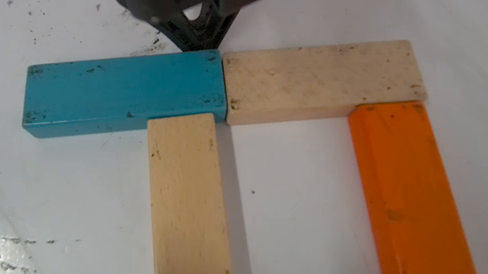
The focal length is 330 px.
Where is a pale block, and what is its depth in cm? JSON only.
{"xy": [193, 242], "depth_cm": 12.8}
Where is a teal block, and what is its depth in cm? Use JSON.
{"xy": [121, 93], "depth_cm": 14.8}
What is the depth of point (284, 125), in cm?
15.8
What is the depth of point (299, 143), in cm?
15.5
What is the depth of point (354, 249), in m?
0.139
